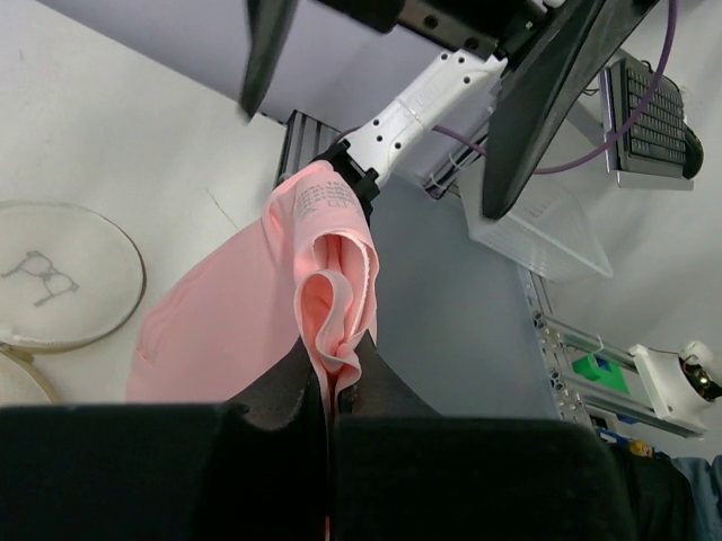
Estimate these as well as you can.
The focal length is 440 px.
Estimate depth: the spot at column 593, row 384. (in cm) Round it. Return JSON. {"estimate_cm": 77}
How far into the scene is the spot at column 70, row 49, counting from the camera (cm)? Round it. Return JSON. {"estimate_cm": 57}
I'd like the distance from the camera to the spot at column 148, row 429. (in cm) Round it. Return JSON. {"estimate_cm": 3}
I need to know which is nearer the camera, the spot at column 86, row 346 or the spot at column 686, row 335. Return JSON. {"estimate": "spot at column 86, row 346"}
